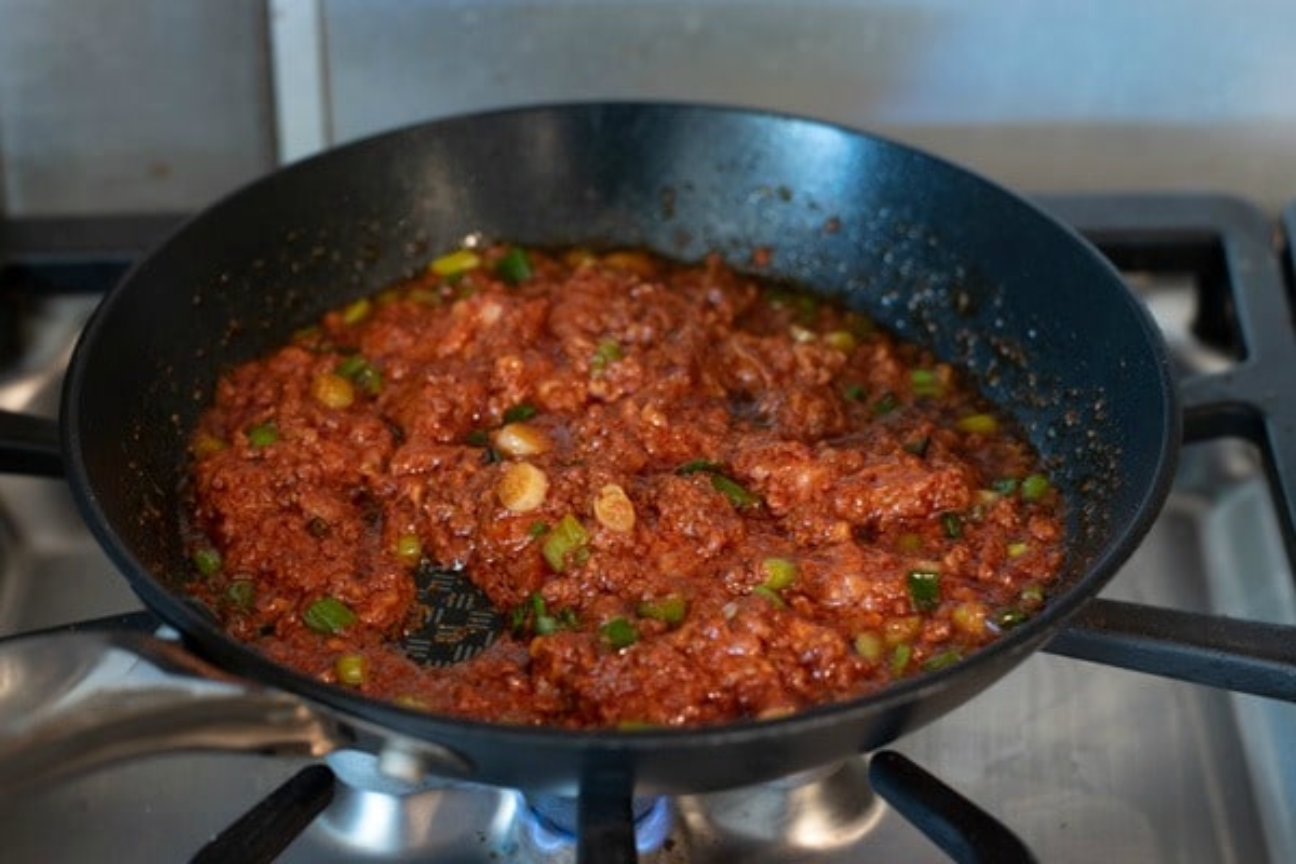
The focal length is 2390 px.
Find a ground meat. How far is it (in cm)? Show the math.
Location: (614, 493)
Opposite edges: (193, 474), (1061, 513)
Size in pixels = sqrt((1061 - 193)^2 + (513 - 474)^2) = 869 px
True size ≈ 21.5 cm
Depth = focal length * true size / size in pixels = 2390 * 21.5 / 869 = 59.1 cm
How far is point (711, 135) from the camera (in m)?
0.666
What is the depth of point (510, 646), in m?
0.566
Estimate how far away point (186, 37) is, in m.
0.696
